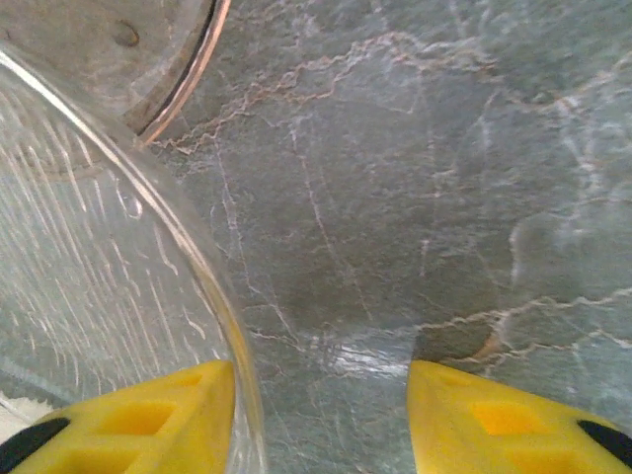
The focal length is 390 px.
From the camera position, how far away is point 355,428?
106 millimetres

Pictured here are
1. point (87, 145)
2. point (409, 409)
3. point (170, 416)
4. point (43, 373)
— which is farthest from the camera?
point (43, 373)

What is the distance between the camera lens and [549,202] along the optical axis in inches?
2.89

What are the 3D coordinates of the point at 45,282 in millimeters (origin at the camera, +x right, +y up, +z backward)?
(-99, -18, -138)

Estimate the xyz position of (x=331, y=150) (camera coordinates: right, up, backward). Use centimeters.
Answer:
(0.3, 1.8, -8.6)

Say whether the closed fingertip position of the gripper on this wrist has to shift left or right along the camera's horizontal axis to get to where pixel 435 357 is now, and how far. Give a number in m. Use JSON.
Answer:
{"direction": "right", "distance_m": 0.027}

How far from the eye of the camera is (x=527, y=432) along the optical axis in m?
0.067

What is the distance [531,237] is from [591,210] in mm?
11

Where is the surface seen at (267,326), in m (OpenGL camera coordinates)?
(-0.015, -0.026, -0.107)

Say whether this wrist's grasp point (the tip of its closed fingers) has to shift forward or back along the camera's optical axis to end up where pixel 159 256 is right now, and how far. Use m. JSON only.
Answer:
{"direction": "forward", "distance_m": 0.021}

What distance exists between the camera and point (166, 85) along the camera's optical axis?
9.7 cm

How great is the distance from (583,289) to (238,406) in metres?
0.099

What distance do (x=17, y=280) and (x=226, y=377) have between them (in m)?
0.111

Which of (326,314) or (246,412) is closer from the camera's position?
(326,314)

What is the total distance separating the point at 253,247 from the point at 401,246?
3.8 centimetres

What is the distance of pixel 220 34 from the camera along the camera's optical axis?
88mm

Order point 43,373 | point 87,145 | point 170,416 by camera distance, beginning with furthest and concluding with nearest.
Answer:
1. point 43,373
2. point 87,145
3. point 170,416

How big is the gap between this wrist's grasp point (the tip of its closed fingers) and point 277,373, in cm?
2.1

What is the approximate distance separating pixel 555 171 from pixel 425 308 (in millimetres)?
39

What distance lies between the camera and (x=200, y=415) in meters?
0.069

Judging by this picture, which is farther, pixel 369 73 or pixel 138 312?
pixel 138 312

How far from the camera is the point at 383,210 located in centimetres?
8.6

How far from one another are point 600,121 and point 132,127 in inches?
4.22

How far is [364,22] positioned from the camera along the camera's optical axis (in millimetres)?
76

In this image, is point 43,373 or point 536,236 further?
point 43,373

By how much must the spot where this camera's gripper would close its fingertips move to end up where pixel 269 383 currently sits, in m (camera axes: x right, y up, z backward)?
(-0.015, -0.009, -0.019)

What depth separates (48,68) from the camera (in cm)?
10.9
